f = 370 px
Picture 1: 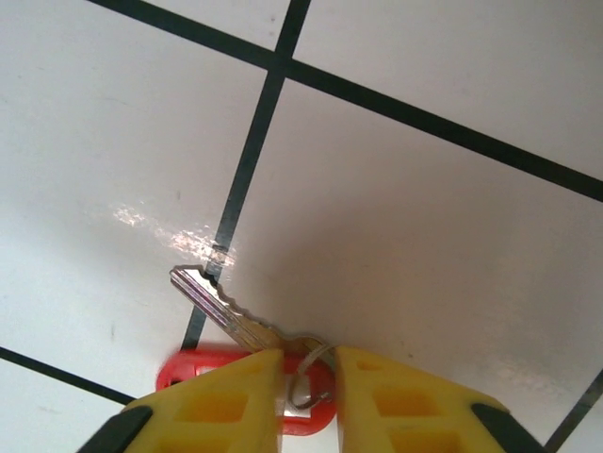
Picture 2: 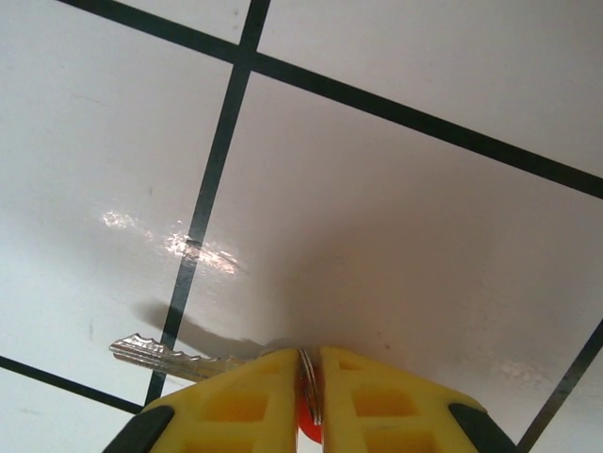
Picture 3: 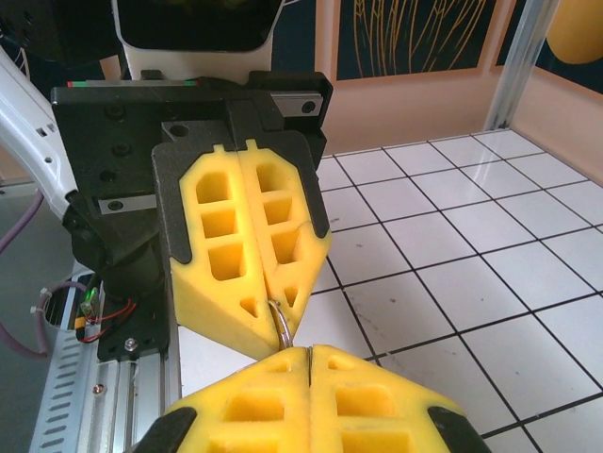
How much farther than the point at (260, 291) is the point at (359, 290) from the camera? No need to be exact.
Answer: around 35 cm
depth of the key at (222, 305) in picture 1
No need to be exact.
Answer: around 10 cm
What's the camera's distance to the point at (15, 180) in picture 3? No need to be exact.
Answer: around 62 cm
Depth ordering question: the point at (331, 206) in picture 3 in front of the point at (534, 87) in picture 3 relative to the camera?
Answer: yes
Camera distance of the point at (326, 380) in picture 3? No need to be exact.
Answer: around 7 cm
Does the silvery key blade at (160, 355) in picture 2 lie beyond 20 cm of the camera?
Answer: no
